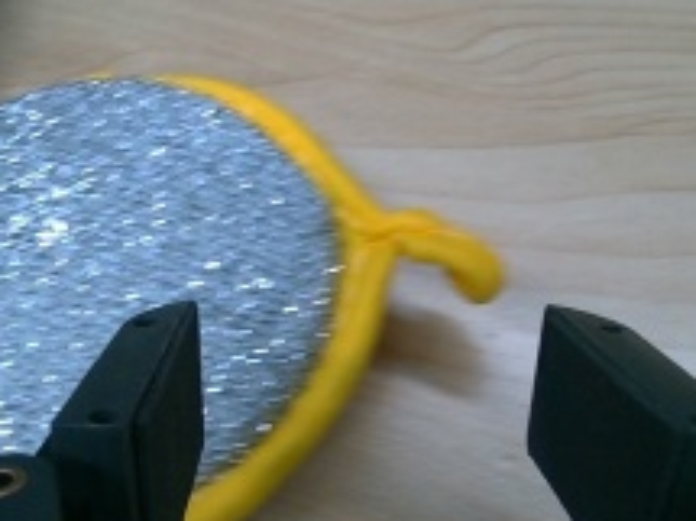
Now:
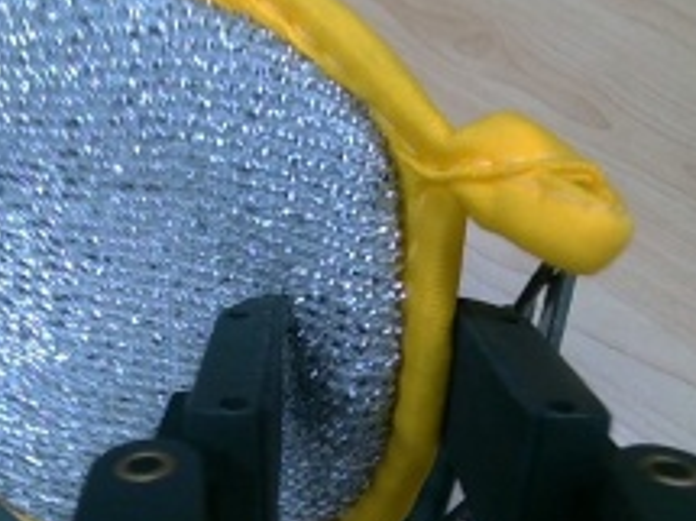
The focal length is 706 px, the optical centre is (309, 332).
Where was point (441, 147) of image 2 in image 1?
moved
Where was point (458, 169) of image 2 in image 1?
moved
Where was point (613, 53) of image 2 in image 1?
out of view
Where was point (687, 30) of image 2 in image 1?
out of view
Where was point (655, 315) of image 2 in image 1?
out of view
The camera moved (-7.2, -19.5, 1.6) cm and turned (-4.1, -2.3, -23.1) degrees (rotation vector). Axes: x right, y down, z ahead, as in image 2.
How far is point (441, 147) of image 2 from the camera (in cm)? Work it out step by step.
Match in image 1: it moved, so can't triangulate
Estimated depth ≈ 8.7 cm
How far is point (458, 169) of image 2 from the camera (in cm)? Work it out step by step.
Match in image 1: it moved, so can't triangulate
Estimated depth ≈ 8.6 cm
